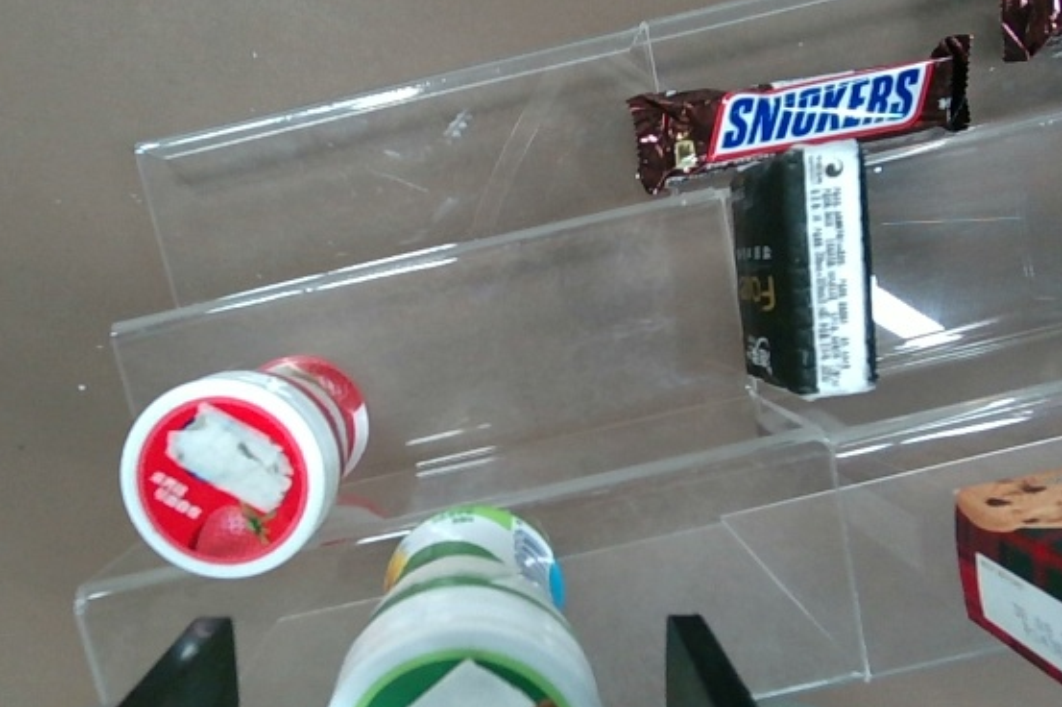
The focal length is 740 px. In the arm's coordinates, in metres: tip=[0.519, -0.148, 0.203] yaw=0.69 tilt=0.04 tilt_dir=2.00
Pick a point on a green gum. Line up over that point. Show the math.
Green gum: pixel (467, 698)
Where the gripper would land: (454, 624)
Gap right in the picture ≈ 0.003 m
Gap up in the picture ≈ -0.005 m
Picture right, in the arm's axes = (cos(yaw), sin(yaw)) = (cos(0.69), sin(0.69)) = (0.771, 0.637)
Picture up, in the arm's axes = (-sin(yaw), cos(yaw)) = (-0.637, 0.771)
Move = gap right · picture right + gap up · picture up = 0.003 · (0.771, 0.637) + (-0.005) · (-0.637, 0.771) = (0.005, -0.002) m
Goal = tip + move = (0.519, -0.148) + (0.005, -0.002) = (0.524, -0.150) m
Length of the move = √(0.005² + (-0.002)²) = 0.005 m
Lined up before moving (within 0.02 m)? 0.005 < 0.02, so yes
